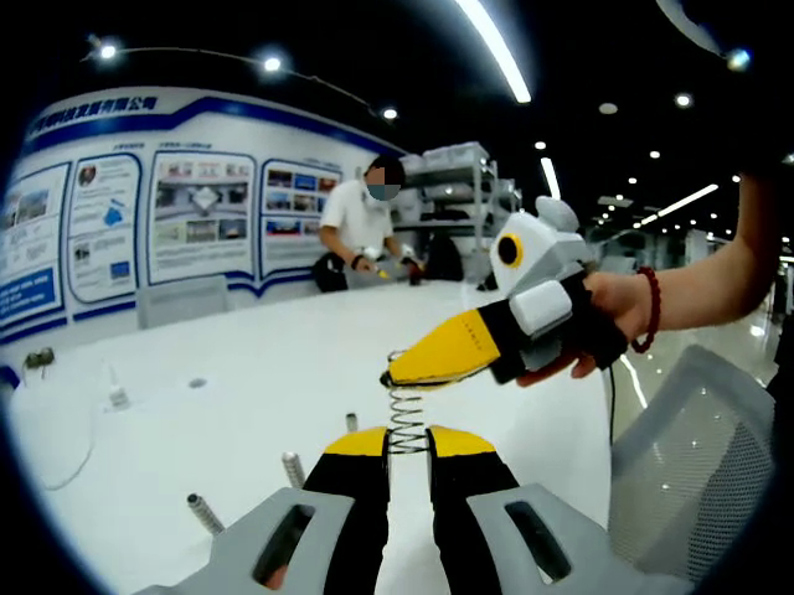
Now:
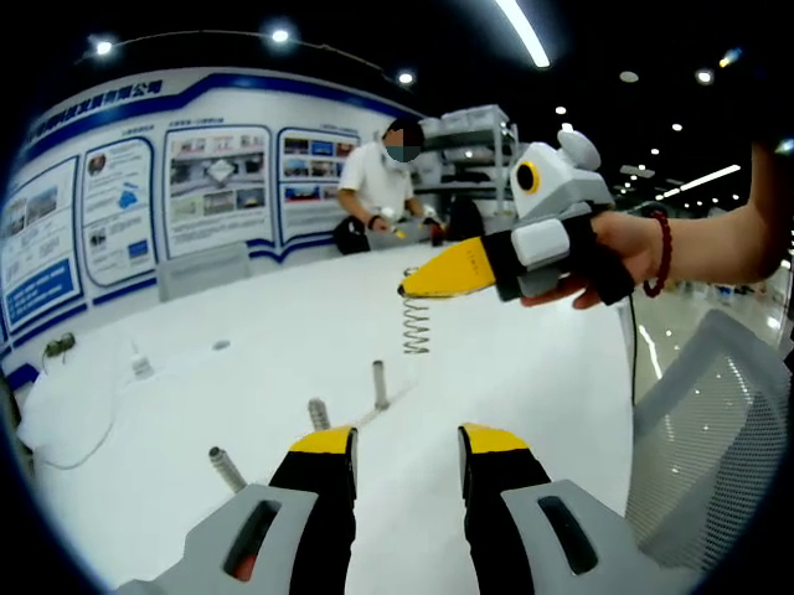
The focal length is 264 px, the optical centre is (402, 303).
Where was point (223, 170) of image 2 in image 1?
[208, 198]
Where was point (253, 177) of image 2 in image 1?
[236, 208]
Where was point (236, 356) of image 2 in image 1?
[212, 397]
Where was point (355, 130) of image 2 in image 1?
[338, 165]
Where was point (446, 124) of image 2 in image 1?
[427, 161]
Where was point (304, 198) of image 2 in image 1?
[285, 233]
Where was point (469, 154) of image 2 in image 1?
[449, 191]
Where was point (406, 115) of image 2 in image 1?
[388, 151]
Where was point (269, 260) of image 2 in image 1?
[248, 294]
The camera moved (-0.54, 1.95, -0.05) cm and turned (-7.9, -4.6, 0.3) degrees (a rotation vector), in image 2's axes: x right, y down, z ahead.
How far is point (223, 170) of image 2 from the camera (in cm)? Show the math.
In image 1: (208, 198)
Lens distortion: too large to triangulate
Depth by eye ≈ 154.3 cm
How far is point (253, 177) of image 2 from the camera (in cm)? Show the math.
In image 1: (236, 208)
Lens distortion: too large to triangulate
Depth by eye ≈ 176.6 cm
